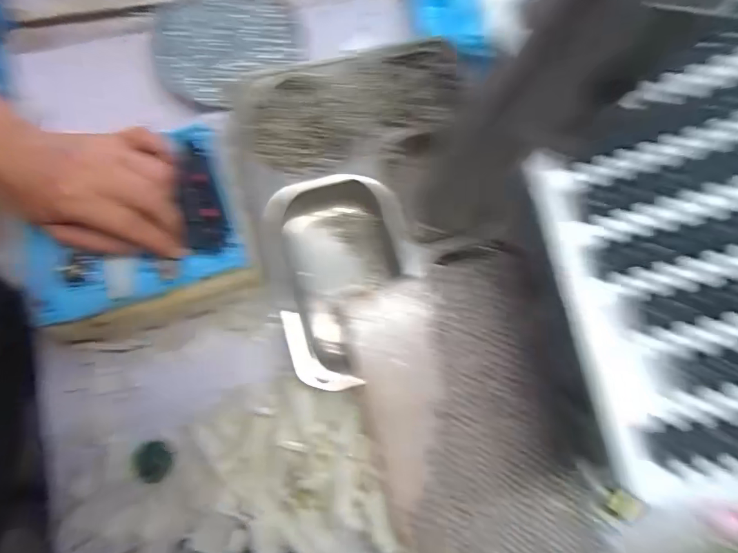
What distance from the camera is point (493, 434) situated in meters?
0.348

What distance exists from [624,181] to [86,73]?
1.659ft

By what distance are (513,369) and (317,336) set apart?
0.533 ft

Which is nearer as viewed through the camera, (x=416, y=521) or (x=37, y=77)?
(x=416, y=521)

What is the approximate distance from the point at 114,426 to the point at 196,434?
69mm

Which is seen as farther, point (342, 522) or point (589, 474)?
point (589, 474)

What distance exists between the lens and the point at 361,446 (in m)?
0.340

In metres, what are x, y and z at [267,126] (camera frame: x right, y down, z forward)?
(-0.090, -0.131, 0.376)

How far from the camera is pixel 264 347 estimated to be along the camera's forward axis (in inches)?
14.80

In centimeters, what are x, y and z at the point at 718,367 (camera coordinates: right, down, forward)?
(17.3, 4.5, 23.2)

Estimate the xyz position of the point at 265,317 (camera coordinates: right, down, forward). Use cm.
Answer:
(-9.1, 3.6, 37.7)

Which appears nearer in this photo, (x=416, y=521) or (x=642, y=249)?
(x=642, y=249)

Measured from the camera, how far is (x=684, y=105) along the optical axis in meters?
0.248

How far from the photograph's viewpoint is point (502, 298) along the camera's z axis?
1.193 ft

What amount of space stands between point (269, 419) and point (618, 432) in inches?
9.39

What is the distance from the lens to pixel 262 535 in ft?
1.091

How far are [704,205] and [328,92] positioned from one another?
0.281 meters

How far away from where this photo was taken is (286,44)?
1.395 feet

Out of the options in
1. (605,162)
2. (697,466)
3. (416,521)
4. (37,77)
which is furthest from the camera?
(37,77)

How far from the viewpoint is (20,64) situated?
16.28 inches

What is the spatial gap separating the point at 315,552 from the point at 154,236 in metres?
0.273

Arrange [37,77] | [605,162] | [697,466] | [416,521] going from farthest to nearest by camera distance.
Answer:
1. [37,77]
2. [416,521]
3. [605,162]
4. [697,466]

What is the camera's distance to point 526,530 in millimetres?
344
